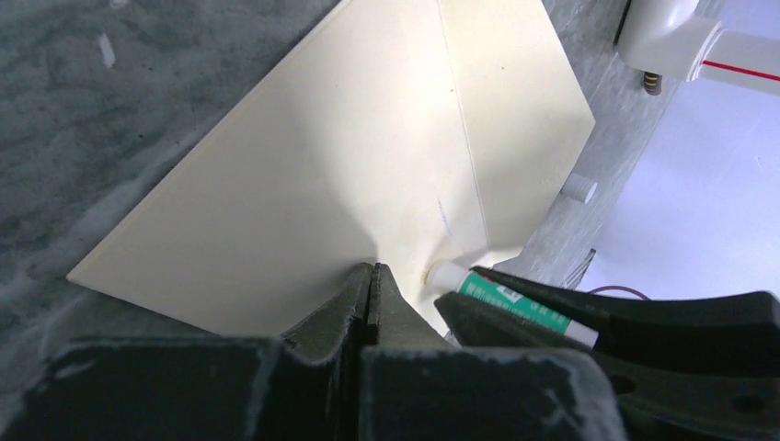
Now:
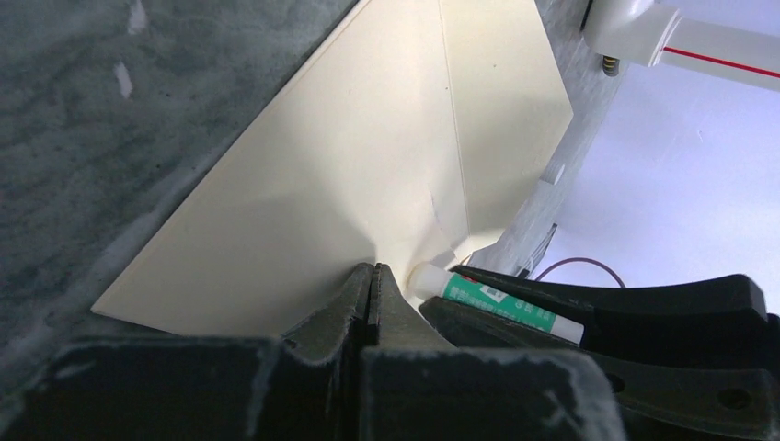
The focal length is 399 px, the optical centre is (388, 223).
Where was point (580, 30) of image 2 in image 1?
[614, 44]
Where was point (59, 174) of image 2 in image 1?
[42, 132]
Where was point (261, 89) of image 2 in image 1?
[248, 72]
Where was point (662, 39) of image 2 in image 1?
[701, 53]
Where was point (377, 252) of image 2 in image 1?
[379, 251]
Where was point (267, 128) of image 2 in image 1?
[253, 110]
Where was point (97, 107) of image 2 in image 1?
[79, 73]
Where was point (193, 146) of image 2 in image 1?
[177, 121]
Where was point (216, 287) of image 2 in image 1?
[201, 263]
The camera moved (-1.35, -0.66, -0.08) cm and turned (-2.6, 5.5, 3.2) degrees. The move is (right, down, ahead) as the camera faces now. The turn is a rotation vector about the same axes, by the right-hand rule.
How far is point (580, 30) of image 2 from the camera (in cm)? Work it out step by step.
Match in image 1: (614, 44)
Lens distortion: small
With the camera's turn undone = (614, 44) rotated by (2.6, -5.5, -3.2) degrees = (560, 20)
Shift in x = 560 - 580 = -20 px
Pixels from centre = 560 - 388 = 172 px
Depth = (focal length * move right - pixels from centre * move ahead) / shift = (399 * (-1.35) - 172 * (-0.08)) / (-20) = (-538.65 - (-13.76)) / (-20) = -524.89 / (-20) = 26.2 cm
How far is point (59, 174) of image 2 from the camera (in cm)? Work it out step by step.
Match in image 1: (42, 132)
Lens distortion: small
With the camera's turn undone = (42, 132) rotated by (2.6, -5.5, -3.2) degrees = (-42, 126)
Shift in x = -42 - 59 = -101 px
Pixels from centre = -42 - 388 = -430 px
Depth = (focal length * move right - pixels from centre * move ahead) / shift = (399 * (-1.35) - (-430) * (-0.08)) / (-101) = (-538.65 - 34.4) / (-101) = -573.05 / (-101) = 5.7 cm
